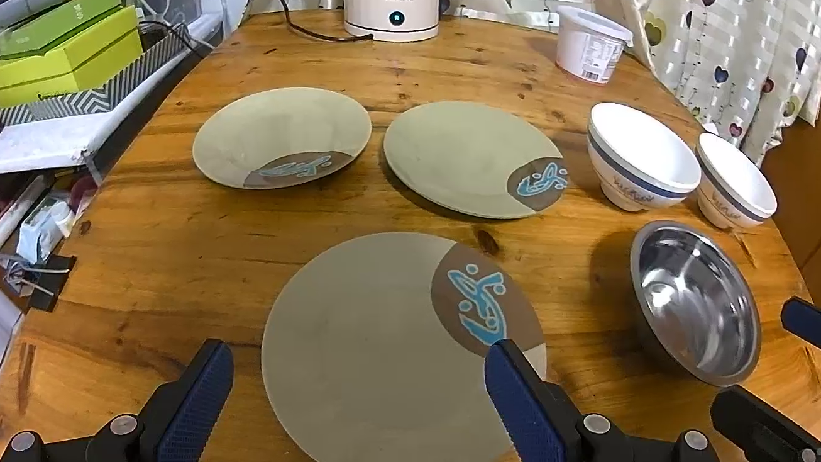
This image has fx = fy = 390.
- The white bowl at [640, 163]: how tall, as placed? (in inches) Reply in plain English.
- Its top is 2.4 inches up.
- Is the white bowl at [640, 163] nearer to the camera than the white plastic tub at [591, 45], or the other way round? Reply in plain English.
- That would be the white bowl.
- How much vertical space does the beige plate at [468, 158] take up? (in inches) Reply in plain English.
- It's 0.7 inches tall.
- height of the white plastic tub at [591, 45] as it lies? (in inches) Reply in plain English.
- It stands 3.5 inches high.
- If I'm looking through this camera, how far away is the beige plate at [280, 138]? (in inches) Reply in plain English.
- Its depth is about 12.4 inches.
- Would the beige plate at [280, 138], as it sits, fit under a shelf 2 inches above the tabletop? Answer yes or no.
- yes
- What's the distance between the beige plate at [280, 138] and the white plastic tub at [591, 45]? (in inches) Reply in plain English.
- Best guess: 16.7 inches.
